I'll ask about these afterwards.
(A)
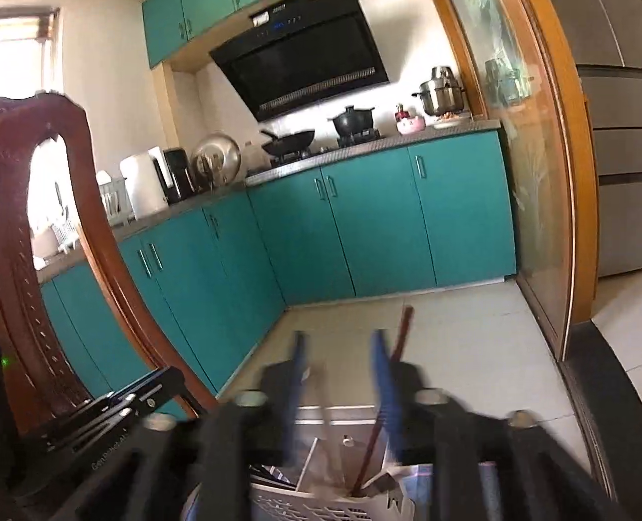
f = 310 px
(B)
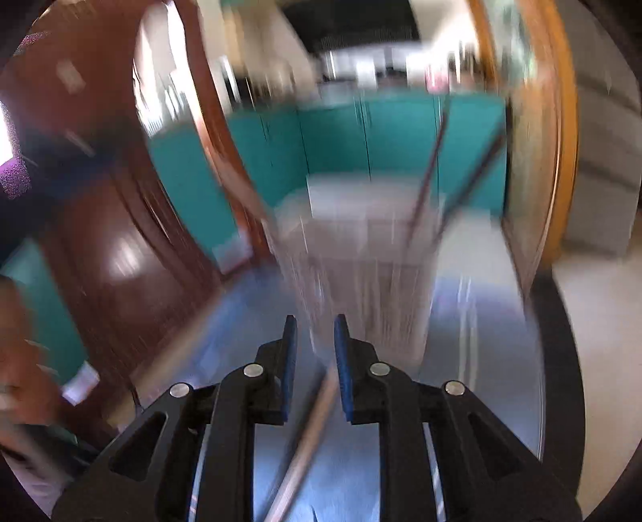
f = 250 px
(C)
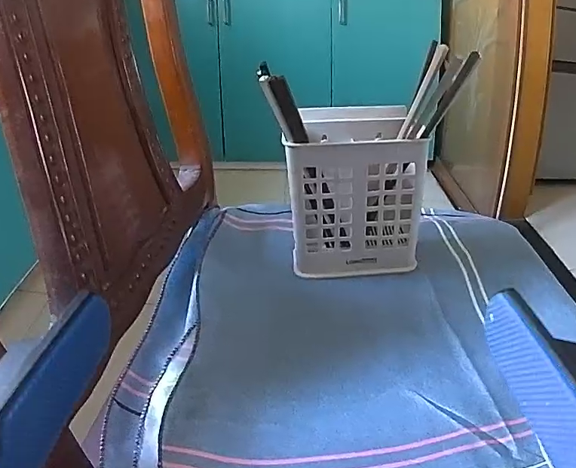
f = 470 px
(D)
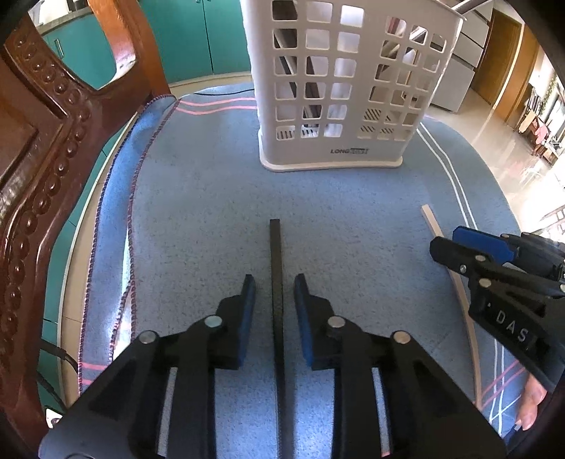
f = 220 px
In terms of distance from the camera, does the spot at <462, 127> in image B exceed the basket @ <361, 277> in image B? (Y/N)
Y
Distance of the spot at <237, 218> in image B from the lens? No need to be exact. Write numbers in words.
thirty-three centimetres
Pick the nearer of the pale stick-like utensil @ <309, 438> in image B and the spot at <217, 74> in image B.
the pale stick-like utensil @ <309, 438> in image B
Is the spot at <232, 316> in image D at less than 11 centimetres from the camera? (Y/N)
Y
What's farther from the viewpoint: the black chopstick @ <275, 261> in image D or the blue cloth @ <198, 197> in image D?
the blue cloth
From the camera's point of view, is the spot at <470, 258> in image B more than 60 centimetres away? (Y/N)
Y
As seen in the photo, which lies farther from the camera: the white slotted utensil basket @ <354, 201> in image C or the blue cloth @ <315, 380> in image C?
the white slotted utensil basket
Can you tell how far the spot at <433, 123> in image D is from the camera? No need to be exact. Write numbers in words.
twenty centimetres
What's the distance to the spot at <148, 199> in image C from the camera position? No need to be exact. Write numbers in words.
forty centimetres
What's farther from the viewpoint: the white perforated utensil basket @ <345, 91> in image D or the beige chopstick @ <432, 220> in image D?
the beige chopstick
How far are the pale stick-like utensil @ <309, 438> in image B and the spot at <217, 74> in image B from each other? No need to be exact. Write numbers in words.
one hundred thirty-six centimetres
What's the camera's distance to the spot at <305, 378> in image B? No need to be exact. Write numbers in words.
twenty-five centimetres
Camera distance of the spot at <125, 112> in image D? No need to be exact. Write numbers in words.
thirteen centimetres
